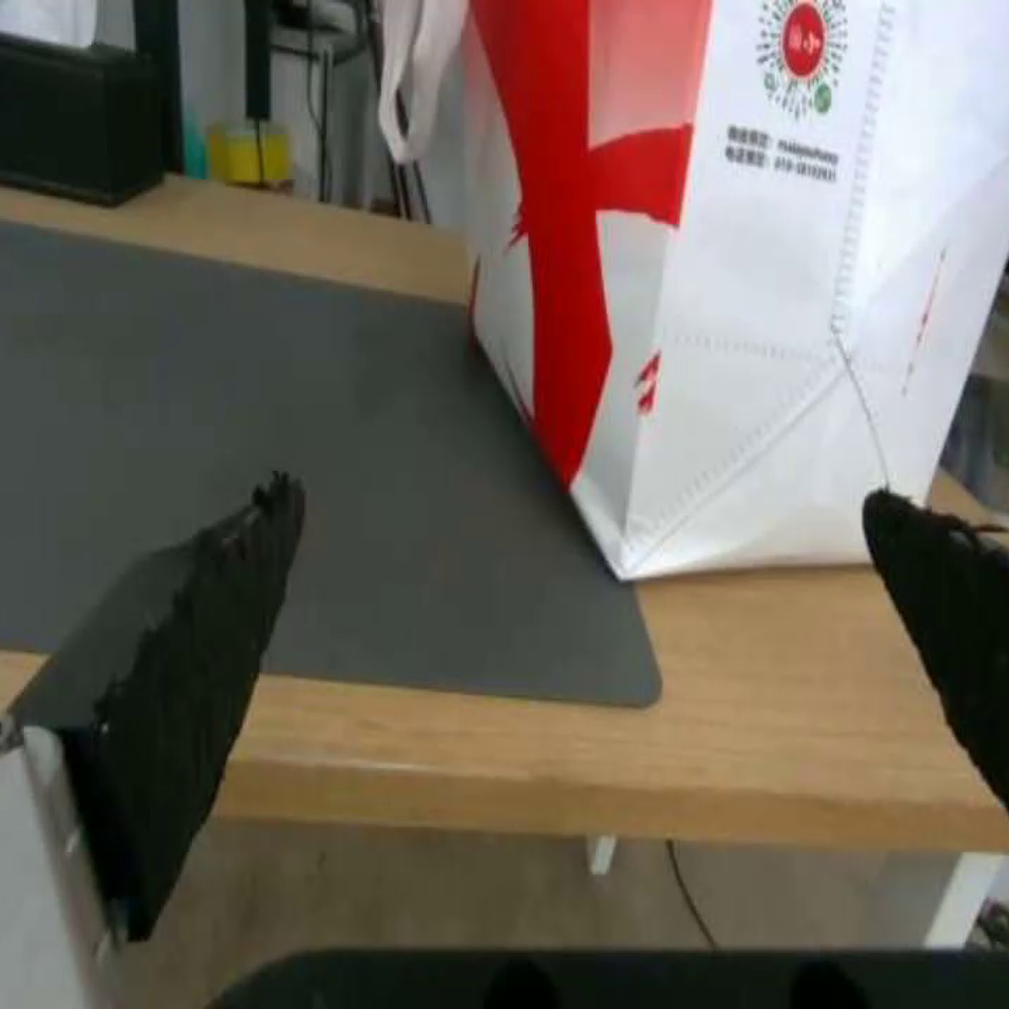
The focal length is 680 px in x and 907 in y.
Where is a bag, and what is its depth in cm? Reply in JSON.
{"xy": [746, 208], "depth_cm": 30.9}
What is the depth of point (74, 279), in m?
0.525
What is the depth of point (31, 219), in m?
0.589
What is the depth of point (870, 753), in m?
0.340
